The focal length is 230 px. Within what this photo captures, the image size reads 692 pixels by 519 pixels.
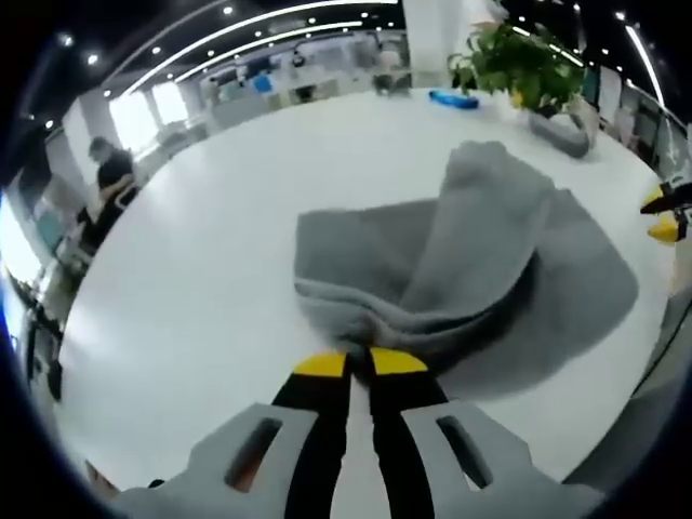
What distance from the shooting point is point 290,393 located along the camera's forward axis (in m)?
0.07

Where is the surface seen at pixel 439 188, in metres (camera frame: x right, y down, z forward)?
(0.111, -0.085, 0.279)

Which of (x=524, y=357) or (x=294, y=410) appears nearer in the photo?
(x=294, y=410)

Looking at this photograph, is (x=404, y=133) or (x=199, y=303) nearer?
(x=199, y=303)

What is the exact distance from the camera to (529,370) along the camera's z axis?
0.380 ft

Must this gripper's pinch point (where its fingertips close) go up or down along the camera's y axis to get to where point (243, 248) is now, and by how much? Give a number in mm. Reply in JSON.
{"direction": "up", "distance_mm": 57}

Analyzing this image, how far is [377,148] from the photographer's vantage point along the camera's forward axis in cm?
38.8

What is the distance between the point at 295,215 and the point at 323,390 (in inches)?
9.08

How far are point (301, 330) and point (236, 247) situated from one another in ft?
0.48

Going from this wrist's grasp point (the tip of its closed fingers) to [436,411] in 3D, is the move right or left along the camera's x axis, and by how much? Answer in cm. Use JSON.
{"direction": "right", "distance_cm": 2.9}

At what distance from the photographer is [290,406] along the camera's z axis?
64 mm

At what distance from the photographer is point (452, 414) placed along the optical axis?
5.4cm

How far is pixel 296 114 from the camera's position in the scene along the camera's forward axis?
764 millimetres

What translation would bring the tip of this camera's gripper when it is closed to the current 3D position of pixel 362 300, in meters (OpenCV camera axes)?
(0.007, -0.024, 0.006)

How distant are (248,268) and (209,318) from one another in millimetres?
68

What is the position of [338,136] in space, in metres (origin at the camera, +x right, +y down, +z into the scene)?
(-0.034, -0.261, 0.468)

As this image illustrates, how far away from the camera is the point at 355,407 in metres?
0.13

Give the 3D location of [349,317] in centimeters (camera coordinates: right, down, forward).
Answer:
(-0.3, 3.6, 12.6)

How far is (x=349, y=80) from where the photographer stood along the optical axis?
2.35m

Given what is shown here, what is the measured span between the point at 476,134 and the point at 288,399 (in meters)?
0.56

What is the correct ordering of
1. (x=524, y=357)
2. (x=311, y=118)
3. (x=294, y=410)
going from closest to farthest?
(x=294, y=410) → (x=524, y=357) → (x=311, y=118)

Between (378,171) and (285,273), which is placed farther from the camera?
(378,171)

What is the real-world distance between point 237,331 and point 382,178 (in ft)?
0.85

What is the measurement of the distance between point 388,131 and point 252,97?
152.8cm

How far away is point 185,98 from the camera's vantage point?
3.21m

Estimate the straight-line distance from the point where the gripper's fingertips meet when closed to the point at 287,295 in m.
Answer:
0.09

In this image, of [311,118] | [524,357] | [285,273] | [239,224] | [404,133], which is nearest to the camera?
[524,357]
